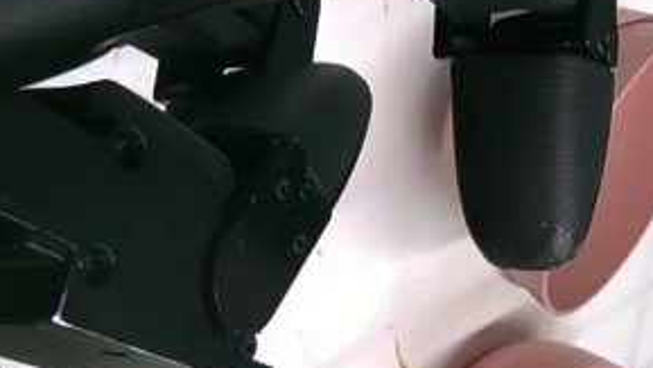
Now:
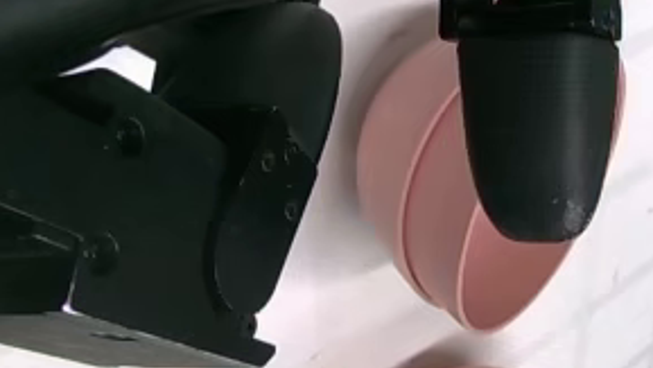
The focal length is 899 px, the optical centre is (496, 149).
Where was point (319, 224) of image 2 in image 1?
[402, 195]
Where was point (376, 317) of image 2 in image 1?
[450, 289]
